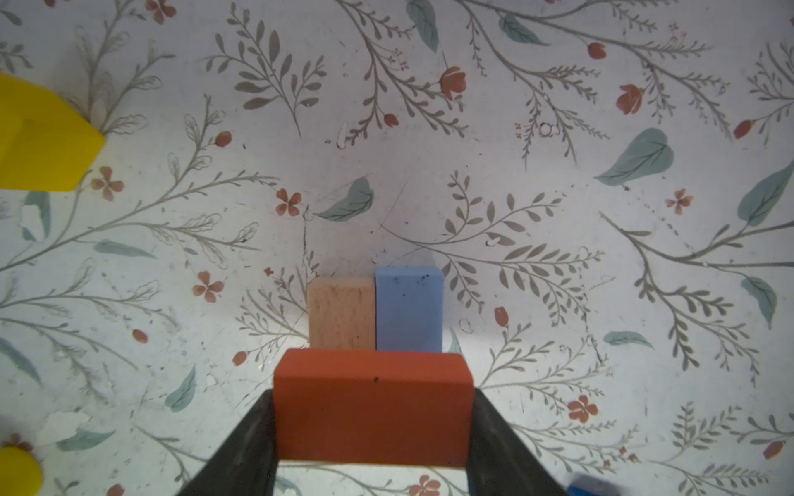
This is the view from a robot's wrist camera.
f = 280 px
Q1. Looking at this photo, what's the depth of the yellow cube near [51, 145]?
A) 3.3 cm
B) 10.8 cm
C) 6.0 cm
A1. B) 10.8 cm

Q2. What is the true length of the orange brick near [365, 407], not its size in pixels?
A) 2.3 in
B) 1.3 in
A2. A) 2.3 in

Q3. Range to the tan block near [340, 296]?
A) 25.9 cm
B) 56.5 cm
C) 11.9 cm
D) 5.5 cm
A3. C) 11.9 cm

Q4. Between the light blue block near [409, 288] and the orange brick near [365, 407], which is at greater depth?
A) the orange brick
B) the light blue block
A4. B) the light blue block

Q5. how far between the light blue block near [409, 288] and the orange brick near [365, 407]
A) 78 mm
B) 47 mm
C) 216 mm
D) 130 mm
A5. B) 47 mm

